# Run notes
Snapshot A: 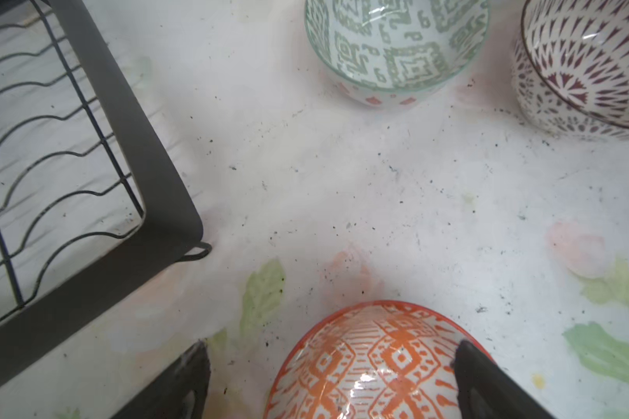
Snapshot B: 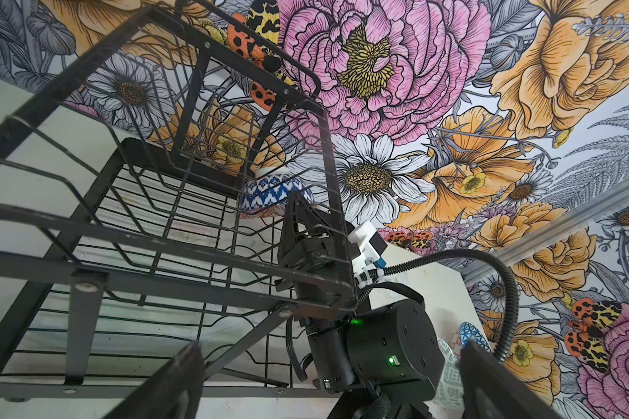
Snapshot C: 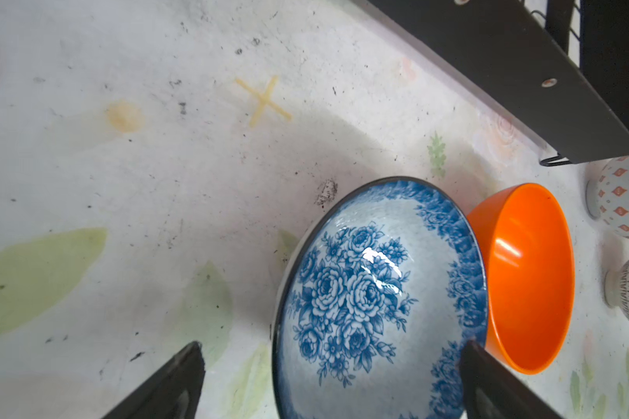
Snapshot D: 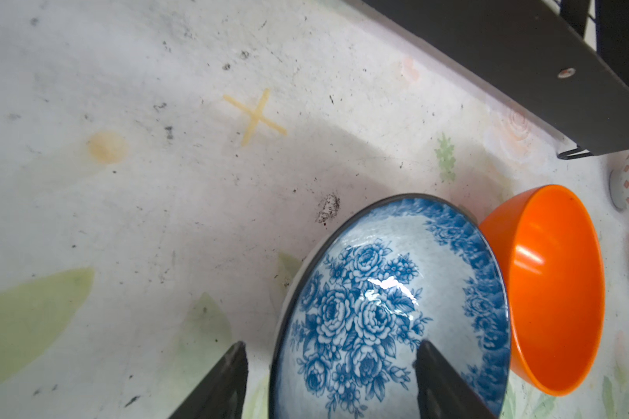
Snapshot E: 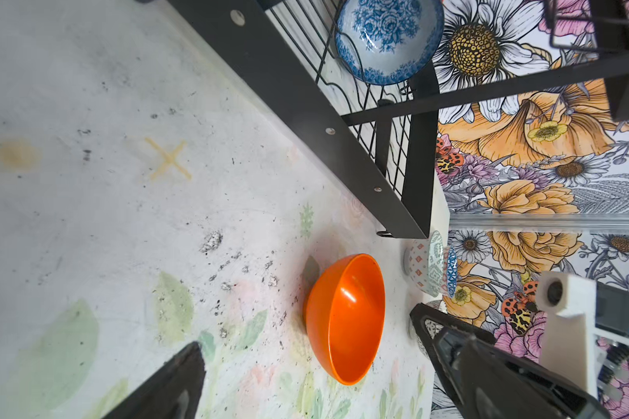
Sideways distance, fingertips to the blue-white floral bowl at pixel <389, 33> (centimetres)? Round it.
right: 7

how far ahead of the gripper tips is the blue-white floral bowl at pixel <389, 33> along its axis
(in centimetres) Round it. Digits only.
33

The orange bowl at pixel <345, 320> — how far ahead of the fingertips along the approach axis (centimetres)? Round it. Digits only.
14

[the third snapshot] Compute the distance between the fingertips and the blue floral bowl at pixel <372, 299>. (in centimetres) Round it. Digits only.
7

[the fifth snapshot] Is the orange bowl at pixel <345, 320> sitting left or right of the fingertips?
right

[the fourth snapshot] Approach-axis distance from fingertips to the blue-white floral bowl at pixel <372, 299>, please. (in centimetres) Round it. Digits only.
5

